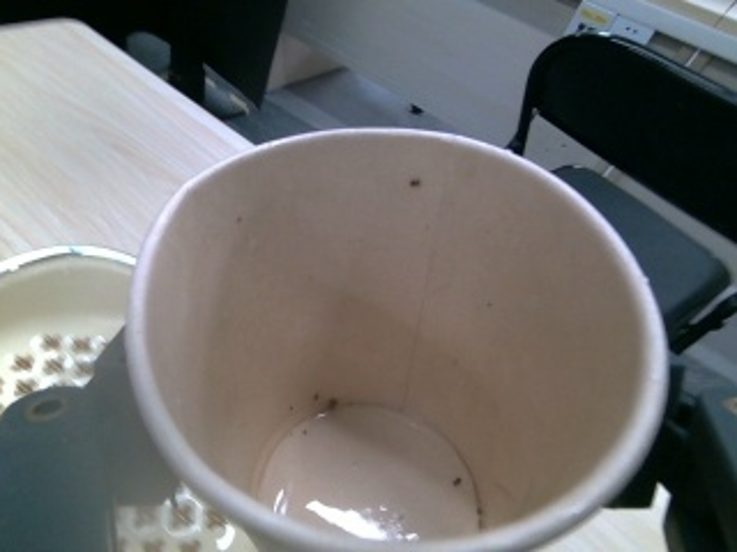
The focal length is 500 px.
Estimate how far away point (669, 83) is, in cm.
62.3
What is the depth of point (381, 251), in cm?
12.6
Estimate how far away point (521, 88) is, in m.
1.369
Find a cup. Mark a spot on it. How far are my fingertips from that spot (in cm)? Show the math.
Where the fingertips would meet: pixel (356, 313), depth ~ 11.2 cm
Cup: pixel (394, 334), depth ~ 14.9 cm
Ahead = object depth - fingertip depth = 14.9 - 11.2 = 3.7 cm
Right of the fingertips ~ 1.5 cm
Down from the fingertips ~ 0.9 cm
Total distance = sqrt(ahead**2 + right**2 + down**2) = sqrt(3.7**2 + 1.5**2 + 0.9**2) = 4.1 cm
